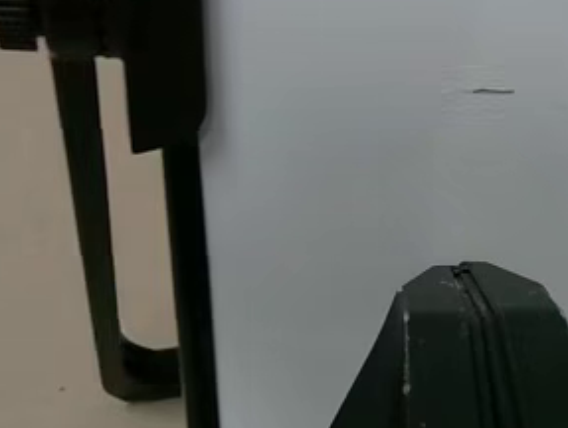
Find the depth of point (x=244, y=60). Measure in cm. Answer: Estimated at 9.5 cm.
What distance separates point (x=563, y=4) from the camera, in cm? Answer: Around 10.0 cm.
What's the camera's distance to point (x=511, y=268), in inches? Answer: It's 4.3 in away.
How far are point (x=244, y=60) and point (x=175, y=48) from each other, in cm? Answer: That's roughly 0.9 cm.
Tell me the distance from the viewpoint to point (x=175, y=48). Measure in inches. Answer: 3.6 in, roughly.
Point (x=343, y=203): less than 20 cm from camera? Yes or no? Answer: Yes
